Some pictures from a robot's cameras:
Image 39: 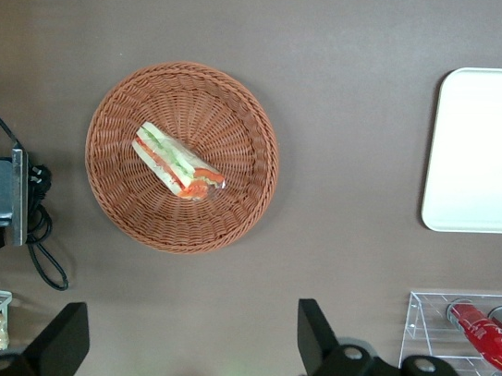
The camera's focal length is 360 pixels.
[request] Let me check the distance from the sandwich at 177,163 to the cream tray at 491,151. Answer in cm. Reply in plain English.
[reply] Looks like 50.2 cm.
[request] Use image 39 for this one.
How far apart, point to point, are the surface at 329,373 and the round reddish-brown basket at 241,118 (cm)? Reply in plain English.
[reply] My estimate is 48.9 cm.
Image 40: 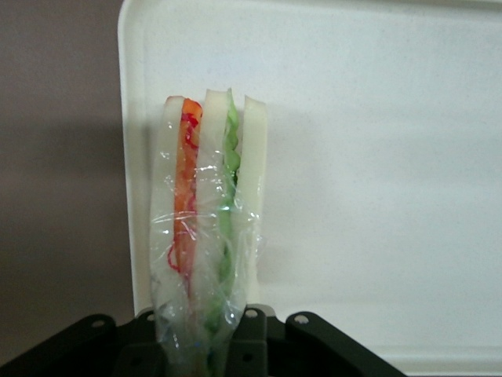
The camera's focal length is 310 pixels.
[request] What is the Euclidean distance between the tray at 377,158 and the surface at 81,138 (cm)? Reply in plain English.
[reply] Straight line: 19.4 cm.
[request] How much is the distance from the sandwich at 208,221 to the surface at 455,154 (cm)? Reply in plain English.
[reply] I get 18.3 cm.
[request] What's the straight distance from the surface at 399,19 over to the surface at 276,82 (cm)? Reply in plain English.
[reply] Roughly 8.3 cm in a straight line.
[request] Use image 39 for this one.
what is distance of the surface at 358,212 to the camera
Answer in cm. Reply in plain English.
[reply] The depth is 61.6 cm.
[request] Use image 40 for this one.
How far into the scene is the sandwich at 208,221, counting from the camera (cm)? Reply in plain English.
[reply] It's about 12.2 cm away.
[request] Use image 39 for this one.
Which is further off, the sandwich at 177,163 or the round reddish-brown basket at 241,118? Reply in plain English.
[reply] I think the round reddish-brown basket.
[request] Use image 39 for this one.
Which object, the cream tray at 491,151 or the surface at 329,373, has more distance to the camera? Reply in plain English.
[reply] The cream tray at 491,151, it's more distant.
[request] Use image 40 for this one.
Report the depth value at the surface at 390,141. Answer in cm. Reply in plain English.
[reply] Roughly 20.2 cm from the viewpoint.
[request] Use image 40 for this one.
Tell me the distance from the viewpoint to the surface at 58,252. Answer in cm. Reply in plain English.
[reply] Roughly 21.1 cm.
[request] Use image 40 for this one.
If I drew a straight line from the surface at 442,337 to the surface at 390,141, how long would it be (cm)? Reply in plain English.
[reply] Best guess: 17.3 cm.
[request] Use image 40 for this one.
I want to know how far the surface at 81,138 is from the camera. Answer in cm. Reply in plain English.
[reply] Close to 19.1 cm.
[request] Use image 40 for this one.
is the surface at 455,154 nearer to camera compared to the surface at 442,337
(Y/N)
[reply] Y
